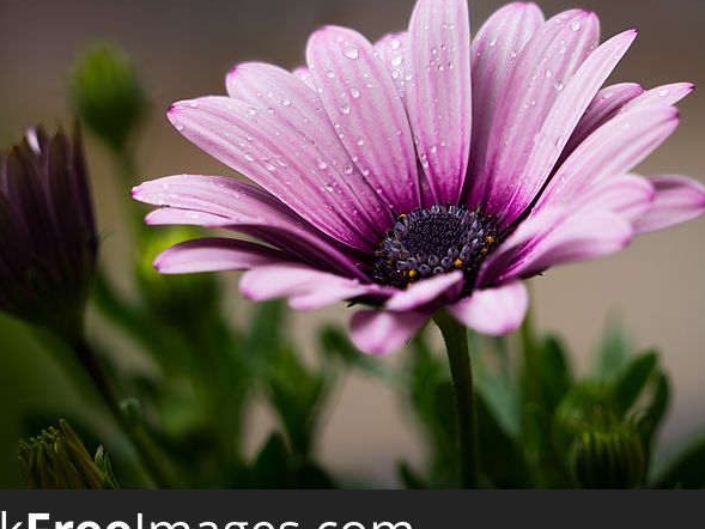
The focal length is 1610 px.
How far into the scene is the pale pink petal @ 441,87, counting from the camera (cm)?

17 cm

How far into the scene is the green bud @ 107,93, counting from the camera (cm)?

23 cm

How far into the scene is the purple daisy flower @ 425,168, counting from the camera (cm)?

18 cm

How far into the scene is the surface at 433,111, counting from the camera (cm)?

17 cm

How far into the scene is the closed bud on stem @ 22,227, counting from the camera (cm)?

17 cm

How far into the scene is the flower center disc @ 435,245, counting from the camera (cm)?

18 cm

